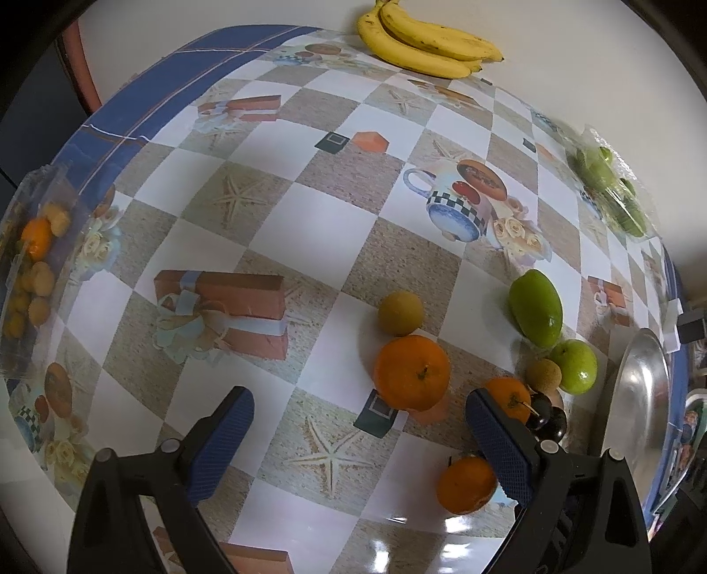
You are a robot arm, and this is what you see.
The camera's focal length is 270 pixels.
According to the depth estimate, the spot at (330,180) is 18.1 cm from the camera.
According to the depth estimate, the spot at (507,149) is 22.6 cm from the camera.
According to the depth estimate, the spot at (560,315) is 15.0 cm from the camera.
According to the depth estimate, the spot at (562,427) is 13.7 cm from the camera.
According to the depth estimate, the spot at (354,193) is 18.1 cm from the camera.
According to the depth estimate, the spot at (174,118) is 18.2 cm from the camera.
